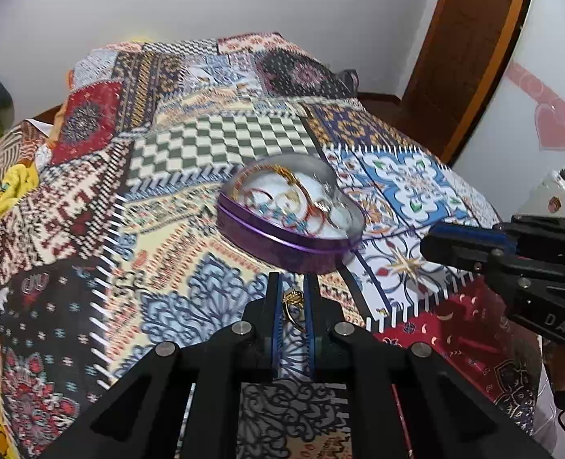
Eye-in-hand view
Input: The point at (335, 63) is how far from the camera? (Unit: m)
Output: The point at (335, 63) appears at a camera distance of 1.477 m.
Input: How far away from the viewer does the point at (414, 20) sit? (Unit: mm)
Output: The point at (414, 20) is at a depth of 1230 mm.
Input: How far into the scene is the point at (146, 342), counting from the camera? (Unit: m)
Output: From where the picture was taken, the point at (146, 342) is about 0.124 m away.
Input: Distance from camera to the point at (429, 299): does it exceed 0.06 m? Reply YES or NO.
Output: YES
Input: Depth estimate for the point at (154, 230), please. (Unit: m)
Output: The point at (154, 230) has a depth from the camera of 0.175 m.
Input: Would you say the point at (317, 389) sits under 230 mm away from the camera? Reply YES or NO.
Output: YES
